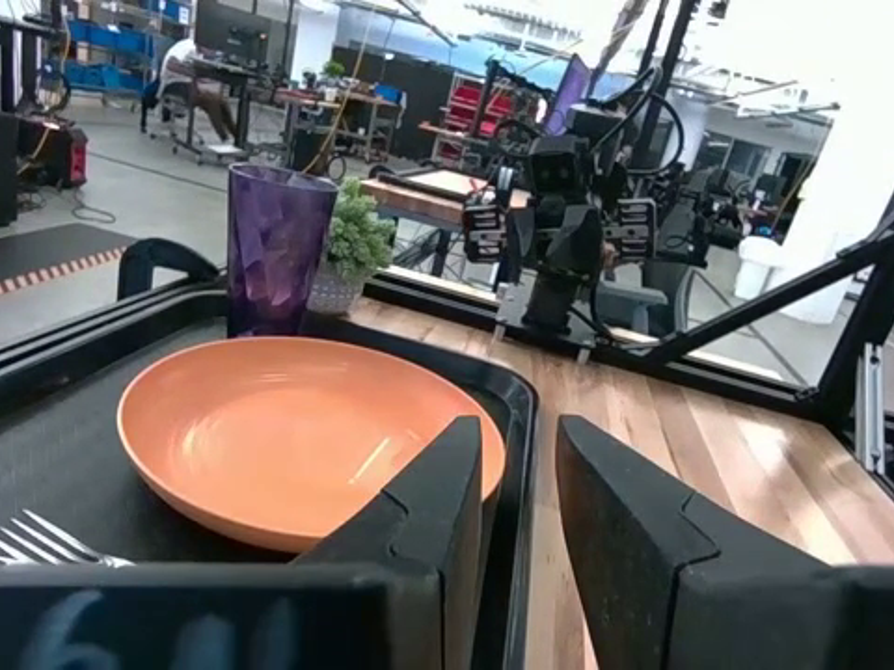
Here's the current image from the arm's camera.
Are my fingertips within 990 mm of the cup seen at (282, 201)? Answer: Yes.
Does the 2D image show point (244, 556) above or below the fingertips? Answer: Below.
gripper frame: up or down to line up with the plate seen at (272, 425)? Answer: Down.
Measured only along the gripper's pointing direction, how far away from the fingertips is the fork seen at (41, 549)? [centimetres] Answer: About 14.1 cm.
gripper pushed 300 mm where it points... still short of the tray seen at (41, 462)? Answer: No.
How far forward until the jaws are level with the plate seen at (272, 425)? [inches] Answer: About 11.6 in.
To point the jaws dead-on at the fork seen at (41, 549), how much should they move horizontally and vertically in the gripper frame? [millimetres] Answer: Left: 219 mm, down: 140 mm.
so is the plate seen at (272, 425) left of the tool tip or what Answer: Yes.
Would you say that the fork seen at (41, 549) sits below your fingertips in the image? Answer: Yes.
